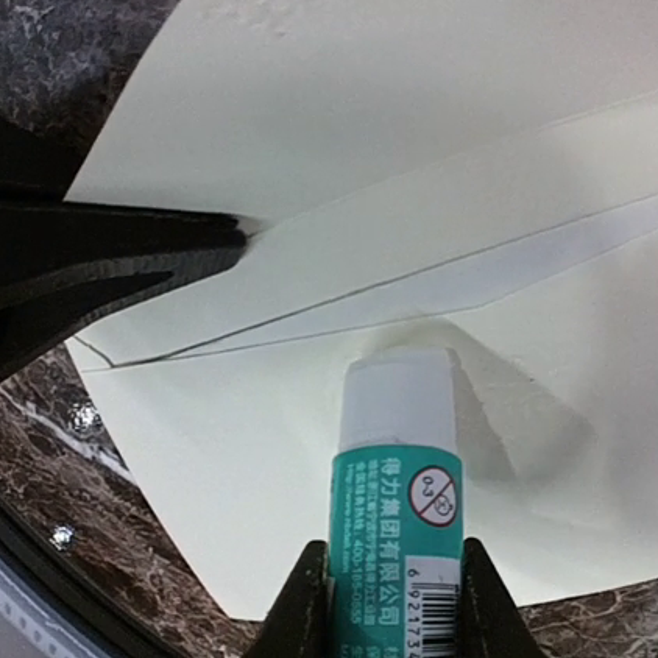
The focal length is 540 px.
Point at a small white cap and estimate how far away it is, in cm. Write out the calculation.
Location: (399, 390)
Edges: (345, 400), (452, 400)
Span in pixels = 452 - 345 = 107 px
Real span ≈ 1.9 cm
Distance from the camera = focal length × real span / span in pixels = 540 × 1.9 / 107 = 9.6 cm
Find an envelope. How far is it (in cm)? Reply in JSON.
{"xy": [587, 153], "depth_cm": 8.9}
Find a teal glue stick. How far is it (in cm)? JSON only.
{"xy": [396, 530], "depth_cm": 7.5}
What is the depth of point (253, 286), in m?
0.111
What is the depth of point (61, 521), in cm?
16.1
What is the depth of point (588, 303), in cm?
9.7
